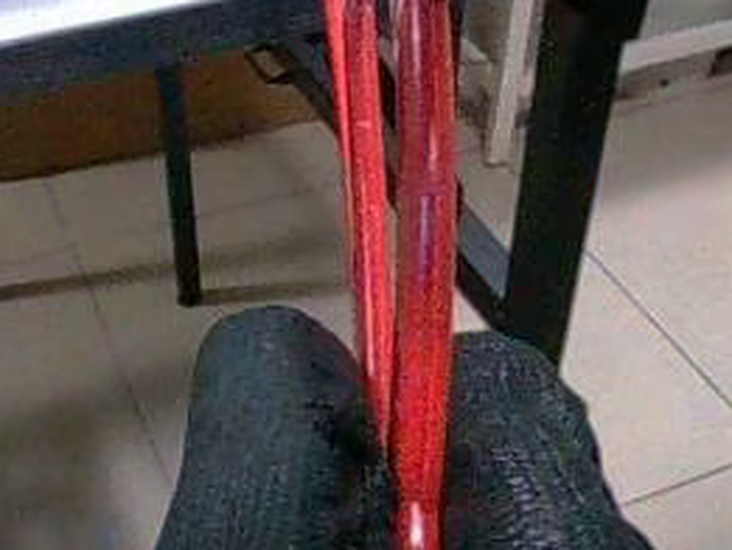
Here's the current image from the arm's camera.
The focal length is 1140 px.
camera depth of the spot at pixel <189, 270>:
113.2 cm
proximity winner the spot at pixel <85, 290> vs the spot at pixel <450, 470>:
The spot at pixel <450, 470>
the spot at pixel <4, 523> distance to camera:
94.5 cm
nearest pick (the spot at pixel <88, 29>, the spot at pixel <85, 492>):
The spot at pixel <88, 29>
